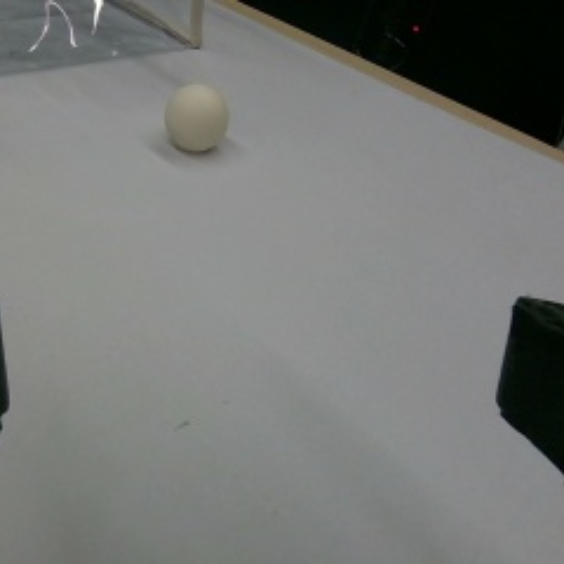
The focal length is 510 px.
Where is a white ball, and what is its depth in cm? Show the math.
Pixel: (196, 113)
Edges: (197, 85), (197, 151)
Apparent size = 151 − 85 = 66 px
True size ≈ 3.9 cm
Depth = focal length × true size ÷ apparent size = 510 × 3.9 ÷ 66 = 30.1 cm
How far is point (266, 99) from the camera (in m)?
0.401
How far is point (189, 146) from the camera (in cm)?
31.3
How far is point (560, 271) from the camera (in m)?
0.287
